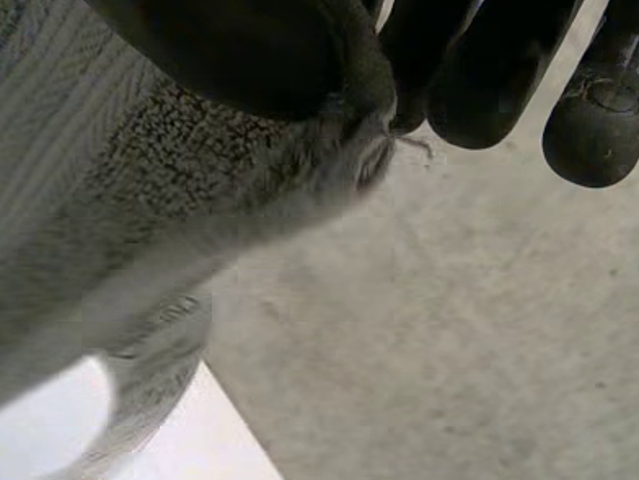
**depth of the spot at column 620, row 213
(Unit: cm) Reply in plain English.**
The spot at column 620, row 213 lies at roughly 66.0 centimetres from the camera.

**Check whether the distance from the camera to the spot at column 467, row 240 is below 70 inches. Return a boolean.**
true

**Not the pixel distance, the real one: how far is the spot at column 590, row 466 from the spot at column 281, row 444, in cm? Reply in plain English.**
Measured in 3D, the distance from the spot at column 590, row 466 to the spot at column 281, row 444 is 36.6 centimetres.

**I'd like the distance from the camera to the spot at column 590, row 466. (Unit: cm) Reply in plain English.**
The spot at column 590, row 466 sits 72.8 centimetres from the camera.

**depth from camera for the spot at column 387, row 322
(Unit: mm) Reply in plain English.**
From the lens, the spot at column 387, row 322 is about 751 millimetres away.

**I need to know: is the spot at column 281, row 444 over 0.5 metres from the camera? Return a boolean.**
true

